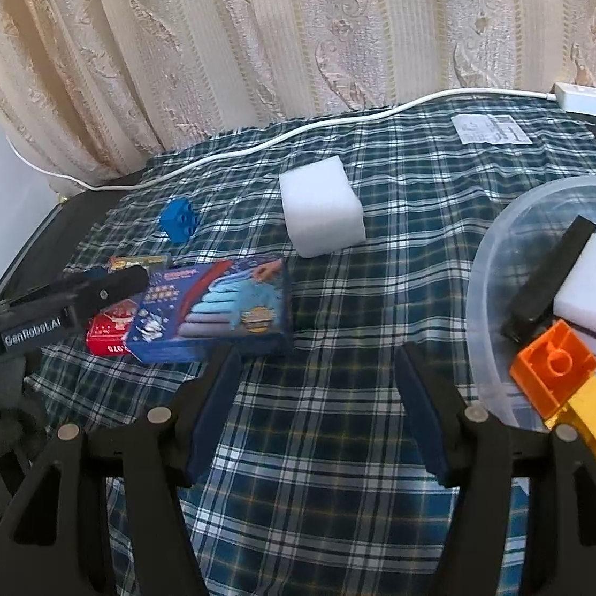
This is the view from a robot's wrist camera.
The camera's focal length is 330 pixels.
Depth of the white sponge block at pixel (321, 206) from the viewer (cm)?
Estimated at 22.3 cm.

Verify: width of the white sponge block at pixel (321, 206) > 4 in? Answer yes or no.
No

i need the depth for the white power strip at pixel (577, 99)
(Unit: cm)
Maybe 28.0 cm.

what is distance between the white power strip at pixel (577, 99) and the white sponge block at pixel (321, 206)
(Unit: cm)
Just about 37.4 cm.

